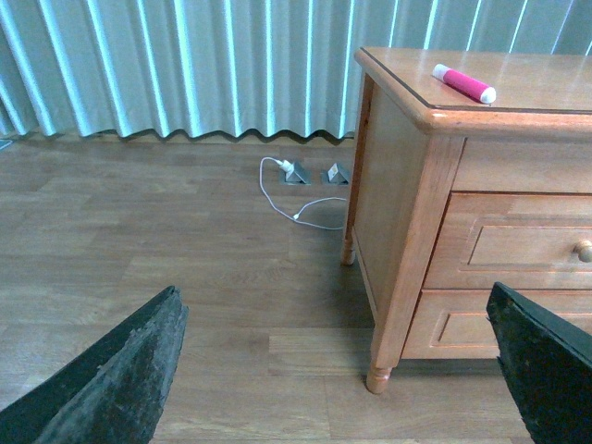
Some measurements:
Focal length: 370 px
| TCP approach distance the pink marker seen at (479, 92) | 0.315 m |
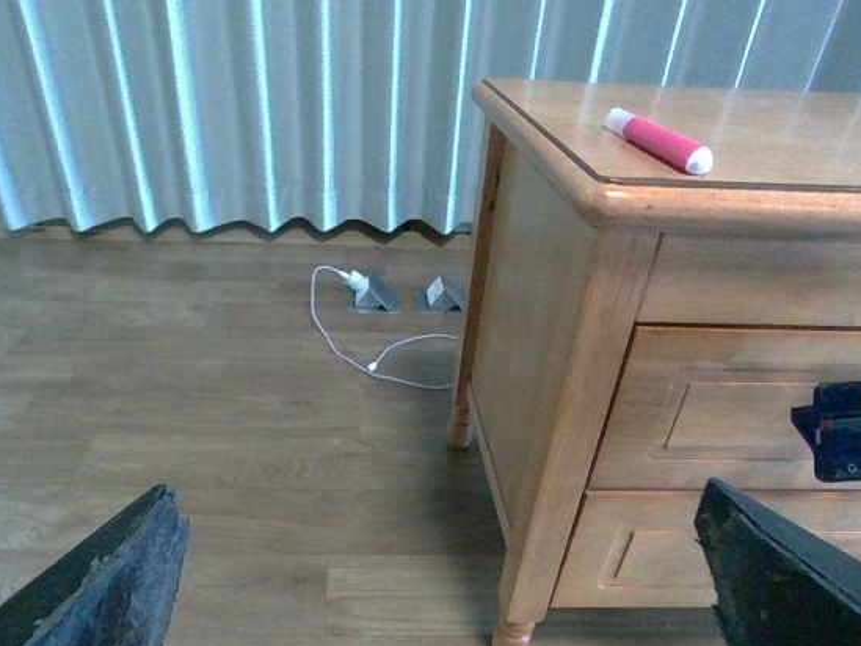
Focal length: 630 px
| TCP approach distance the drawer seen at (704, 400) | 0.308 m |
